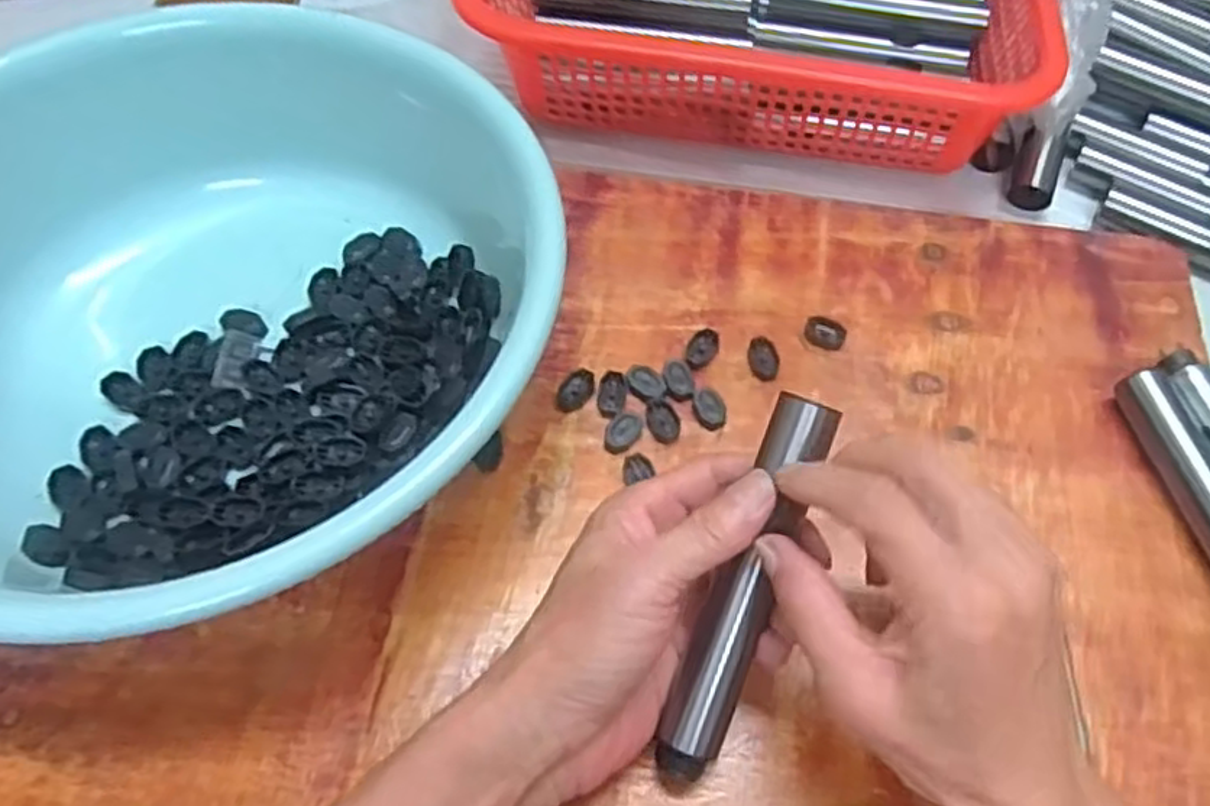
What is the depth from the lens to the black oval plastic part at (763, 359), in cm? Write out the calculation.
Edges: (763, 336), (763, 382)
Actual span across the view ≈ 2.4 cm
Span in pixels = 382 - 336 = 46 px
Focal length ≈ 900 px
Distance = focal length * actual span / span in pixels = 900 * 2.4 / 46 = 47.0 cm
